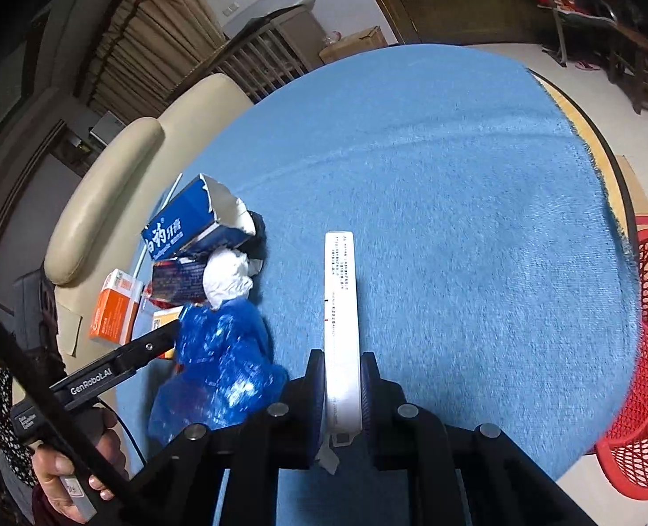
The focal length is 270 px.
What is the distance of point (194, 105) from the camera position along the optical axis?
694 mm

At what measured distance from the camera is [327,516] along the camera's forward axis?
0.10 m

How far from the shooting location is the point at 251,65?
1.64 metres

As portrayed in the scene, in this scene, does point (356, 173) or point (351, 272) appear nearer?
point (351, 272)

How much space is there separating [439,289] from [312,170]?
170mm

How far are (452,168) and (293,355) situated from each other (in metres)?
0.17

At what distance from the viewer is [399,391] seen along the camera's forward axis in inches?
3.33

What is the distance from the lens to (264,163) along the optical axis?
311 millimetres

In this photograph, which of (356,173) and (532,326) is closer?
(532,326)

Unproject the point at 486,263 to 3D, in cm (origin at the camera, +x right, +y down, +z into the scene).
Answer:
(9.0, -0.1, 13.1)

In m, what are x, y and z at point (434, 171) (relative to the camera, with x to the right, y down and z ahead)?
(0.080, -0.068, 0.179)

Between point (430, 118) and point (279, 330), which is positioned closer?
point (279, 330)

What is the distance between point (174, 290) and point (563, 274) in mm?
265

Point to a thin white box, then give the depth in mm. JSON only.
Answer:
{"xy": [341, 328], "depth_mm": 114}

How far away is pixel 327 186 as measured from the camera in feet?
0.75

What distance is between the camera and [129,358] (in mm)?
130

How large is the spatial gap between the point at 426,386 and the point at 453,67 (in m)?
0.35

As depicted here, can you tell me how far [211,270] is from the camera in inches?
7.18
